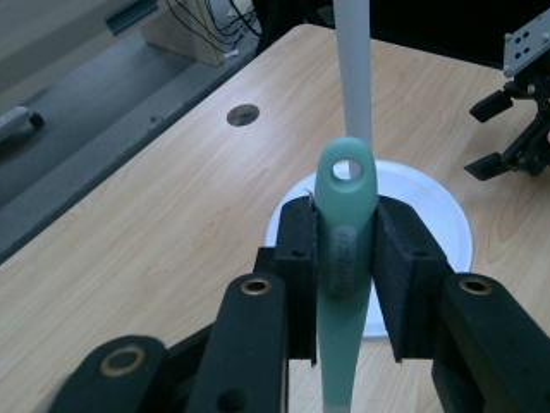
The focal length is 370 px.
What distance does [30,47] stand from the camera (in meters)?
1.24

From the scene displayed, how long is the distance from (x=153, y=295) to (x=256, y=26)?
1820 millimetres

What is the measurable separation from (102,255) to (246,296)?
432mm

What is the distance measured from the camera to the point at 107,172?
4.865 feet

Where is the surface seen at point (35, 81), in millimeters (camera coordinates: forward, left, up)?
(1285, 782, 409)

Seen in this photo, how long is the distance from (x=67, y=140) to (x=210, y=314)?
1.57 m

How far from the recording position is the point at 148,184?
50.5cm

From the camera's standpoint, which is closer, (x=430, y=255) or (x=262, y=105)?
(x=430, y=255)

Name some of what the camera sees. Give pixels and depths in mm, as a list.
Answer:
- handle [342,224]: 98 mm

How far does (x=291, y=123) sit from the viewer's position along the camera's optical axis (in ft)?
1.69

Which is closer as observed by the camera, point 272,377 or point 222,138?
point 272,377

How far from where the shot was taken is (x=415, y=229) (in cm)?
8.6

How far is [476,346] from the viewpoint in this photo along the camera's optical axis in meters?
0.06

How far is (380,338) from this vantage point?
0.32 metres

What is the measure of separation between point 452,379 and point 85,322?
41.7 centimetres

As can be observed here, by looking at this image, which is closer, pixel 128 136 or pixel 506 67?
pixel 506 67

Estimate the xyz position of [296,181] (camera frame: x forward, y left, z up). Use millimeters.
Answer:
(453, -27, 30)

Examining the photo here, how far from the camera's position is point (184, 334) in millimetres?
371
